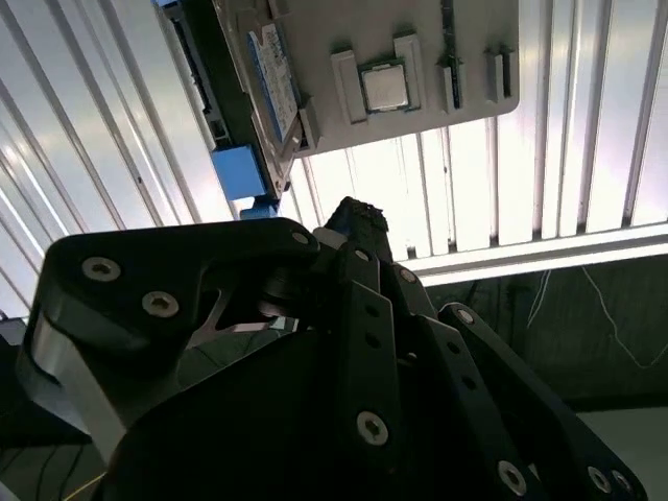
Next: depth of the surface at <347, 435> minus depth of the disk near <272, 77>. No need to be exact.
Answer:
-186 mm
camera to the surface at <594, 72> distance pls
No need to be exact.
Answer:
318 mm
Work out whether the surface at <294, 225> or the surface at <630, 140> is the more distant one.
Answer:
the surface at <630, 140>
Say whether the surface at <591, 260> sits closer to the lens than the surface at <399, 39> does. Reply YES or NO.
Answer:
NO
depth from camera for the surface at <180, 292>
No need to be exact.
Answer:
77 mm
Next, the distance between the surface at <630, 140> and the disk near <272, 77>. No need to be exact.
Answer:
302 mm
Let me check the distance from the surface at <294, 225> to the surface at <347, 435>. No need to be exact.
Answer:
66 mm
